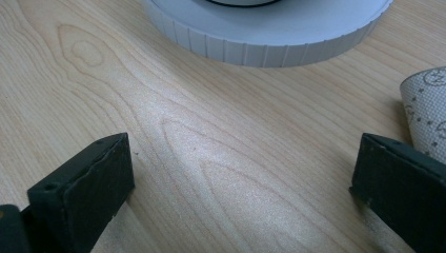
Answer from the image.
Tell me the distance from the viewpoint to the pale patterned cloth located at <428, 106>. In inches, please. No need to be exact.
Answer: 4 inches
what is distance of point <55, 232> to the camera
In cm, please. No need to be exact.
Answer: 5 centimetres
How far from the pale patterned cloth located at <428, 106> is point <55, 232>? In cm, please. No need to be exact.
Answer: 13 centimetres
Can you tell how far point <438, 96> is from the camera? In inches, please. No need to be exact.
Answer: 3 inches
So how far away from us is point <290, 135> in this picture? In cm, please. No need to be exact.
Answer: 10 centimetres
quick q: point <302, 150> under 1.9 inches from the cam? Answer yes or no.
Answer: no
